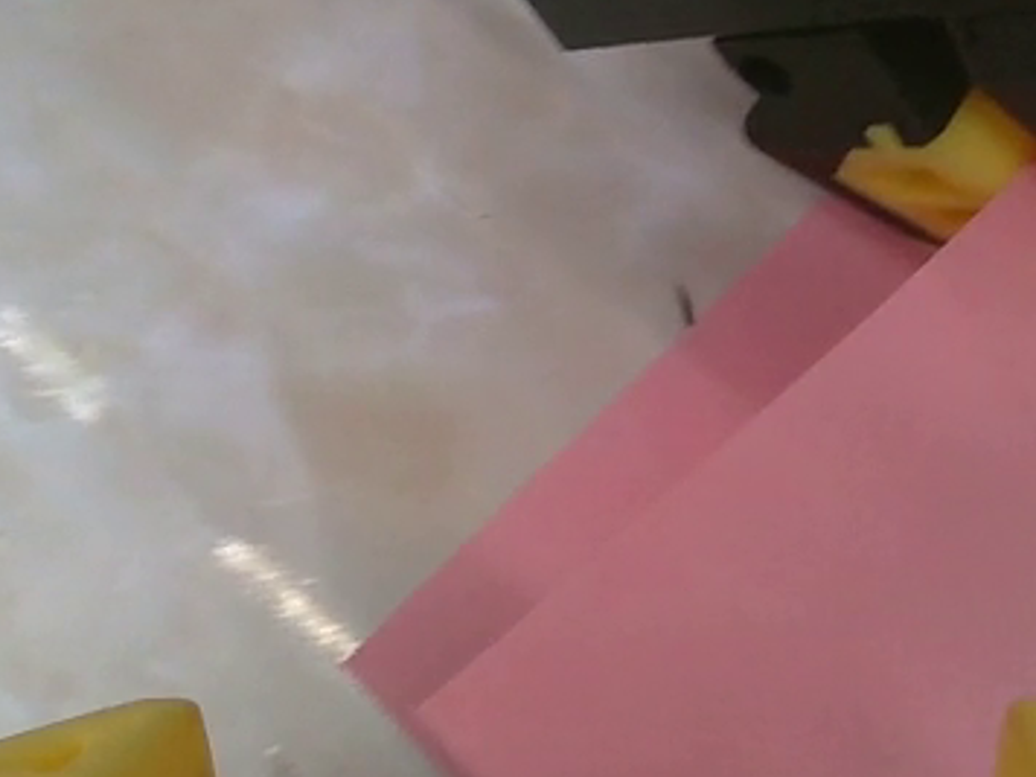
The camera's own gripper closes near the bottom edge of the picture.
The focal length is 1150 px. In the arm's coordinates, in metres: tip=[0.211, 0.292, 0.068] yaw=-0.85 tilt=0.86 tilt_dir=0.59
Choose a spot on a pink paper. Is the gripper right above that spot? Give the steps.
Pink paper: at (827, 275)
Going straight down, the gripper lands at: (562, 768)
Error right in the image ≈ 0.045 m
Error up in the image ≈ 0.074 m
Image right, in the arm's axes = (cos(yaw), sin(yaw)) = (cos(-0.85), sin(-0.85)) = (0.660, -0.751)
Image up, in the arm's axes = (-sin(yaw), cos(yaw)) = (0.751, 0.660)
Move = error right × image right + error up × image up = 0.045 × (0.660, -0.751) + 0.074 × (0.751, 0.660) = (0.085, 0.015) m
New position = tip + move = (0.211, 0.292) + (0.085, 0.015) = (0.296, 0.307) m
Distance to move = √(0.085² + 0.015²) = 0.086 m
Lined up (within 0.02 m)? 0.086 ≥ 0.02, so no
